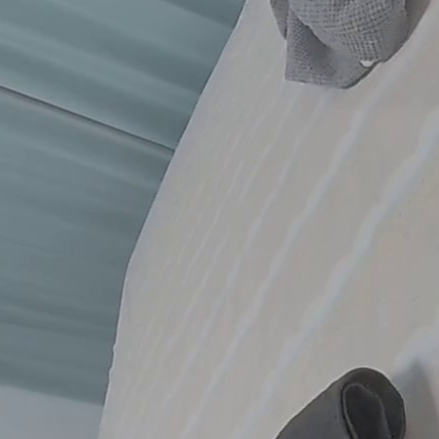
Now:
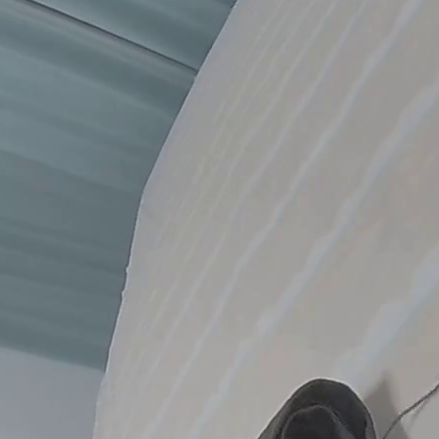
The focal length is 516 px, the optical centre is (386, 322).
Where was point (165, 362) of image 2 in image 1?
out of view
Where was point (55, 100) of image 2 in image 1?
[41, 174]
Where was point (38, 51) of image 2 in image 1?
[22, 132]
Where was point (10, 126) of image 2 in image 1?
[2, 197]
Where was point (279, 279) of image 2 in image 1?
out of view
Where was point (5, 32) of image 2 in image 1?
out of view
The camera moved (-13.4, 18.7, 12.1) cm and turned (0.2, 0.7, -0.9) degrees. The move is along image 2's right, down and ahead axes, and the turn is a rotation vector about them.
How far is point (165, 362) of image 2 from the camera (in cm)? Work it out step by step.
In image 1: out of view, so can't triangulate
Estimated depth ≈ 48.0 cm
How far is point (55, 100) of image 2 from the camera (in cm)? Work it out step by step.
In image 1: (41, 174)
Lens distortion: too large to triangulate
Estimated depth ≈ 137.3 cm
